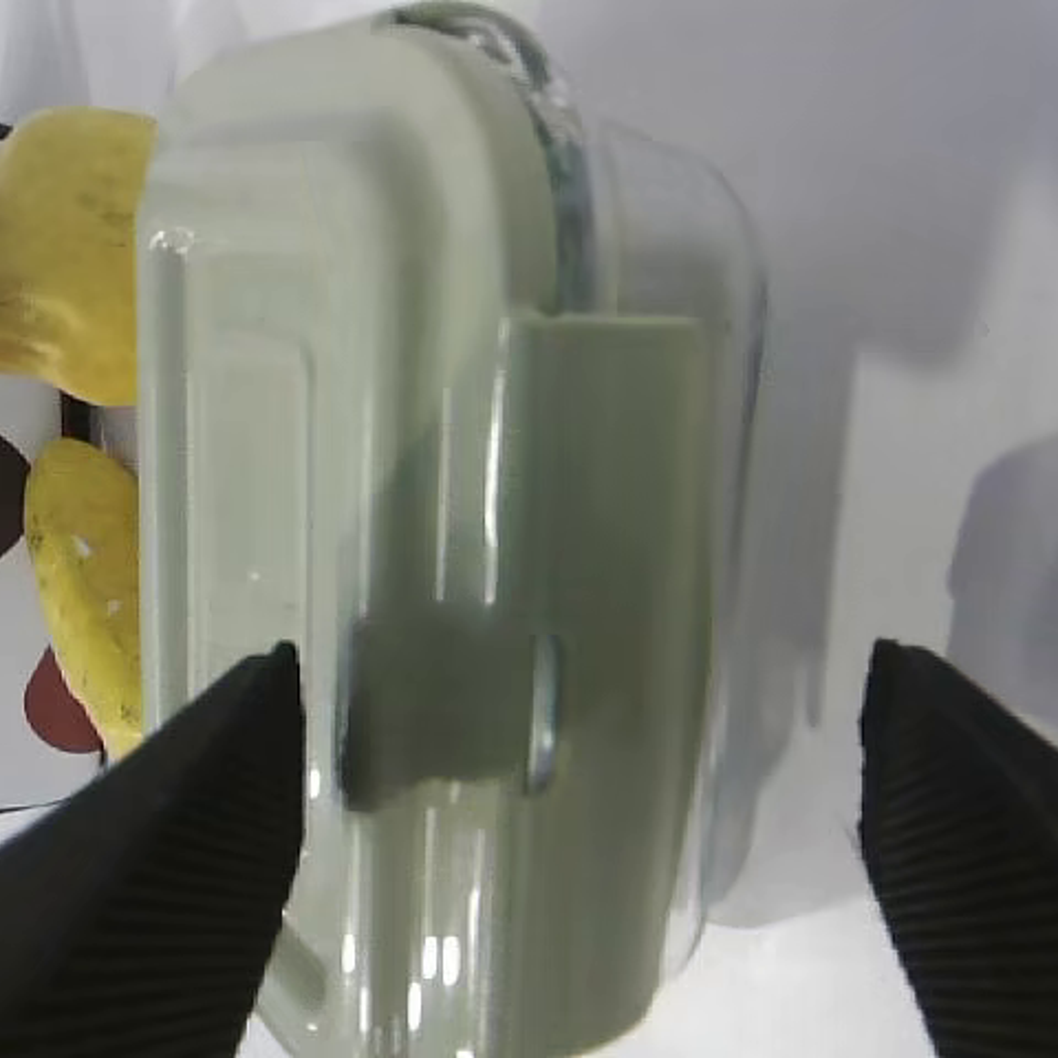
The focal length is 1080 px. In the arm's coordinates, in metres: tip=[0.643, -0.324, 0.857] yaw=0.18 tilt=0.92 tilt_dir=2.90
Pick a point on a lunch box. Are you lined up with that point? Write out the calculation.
Lunch box: at (450, 552)
Going straight down, the gripper lands at: (576, 715)
Error right in the picture: about -0.003 m
Error up in the picture: about 0.020 m
Picture right, in the arm's axes = (cos(yaw), sin(yaw)) = (cos(0.18), sin(0.18)) = (0.984, 0.179)
Picture up, in the arm's axes = (-sin(yaw), cos(yaw)) = (-0.179, 0.984)
Move = error right * picture right + error up * picture up = -0.003 * (0.984, 0.179) + 0.020 * (-0.179, 0.984) = (-0.007, 0.019) m
Target = tip + move = (0.643, -0.324) + (-0.007, 0.019) = (0.636, -0.305) m
Length of the move = sqrt((-0.007)^2 + 0.019^2) = 0.02025 m
Lined up (within 0.02 m)? 0.02025 >= 0.02, so no
